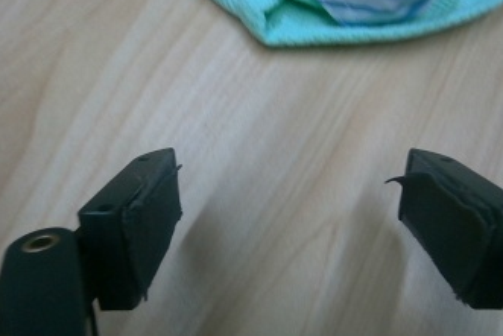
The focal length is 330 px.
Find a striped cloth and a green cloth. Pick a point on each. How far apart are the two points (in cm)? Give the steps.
Striped cloth: pixel (385, 11), depth ~ 13.7 cm
Green cloth: pixel (286, 19), depth ~ 14.1 cm
Offset across the image ~ 4.1 cm
Depth offset = 14.1 - 13.7 = 0.4 cm
Straight-line distance = sqrt(offset across the image**2 + depth offset**2) = sqrt(4.1**2 + 0.4**2) = 4.1 cm
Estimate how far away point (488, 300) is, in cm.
6.9
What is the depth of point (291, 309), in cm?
10.3
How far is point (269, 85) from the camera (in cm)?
13.4
